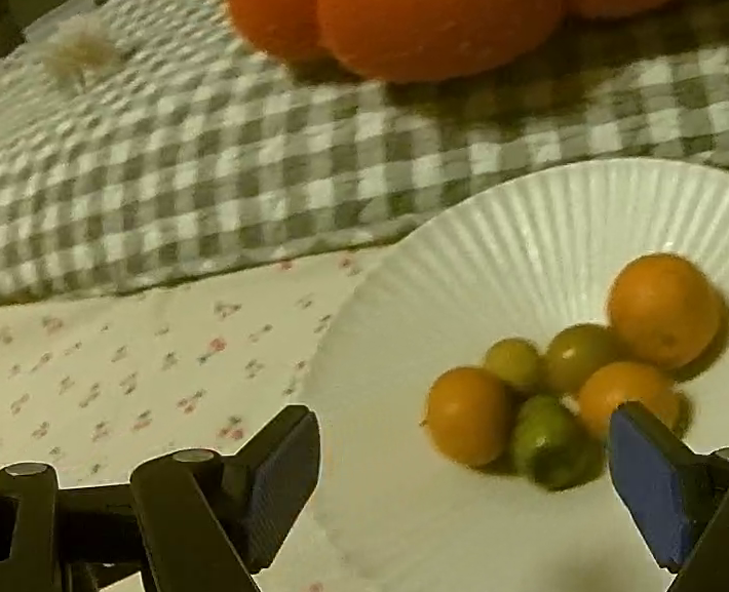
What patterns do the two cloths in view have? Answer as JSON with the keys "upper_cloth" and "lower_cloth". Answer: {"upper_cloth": "checkered", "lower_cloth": "floral"}
Work out how far the plate at (x=568, y=205) is from the camera's viewpoint. Report lengths in mm. Format: JSON Answer: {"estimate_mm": 325}
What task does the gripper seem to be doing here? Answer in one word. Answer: Picking
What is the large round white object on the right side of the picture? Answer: It is a white plate with a ridged rim.
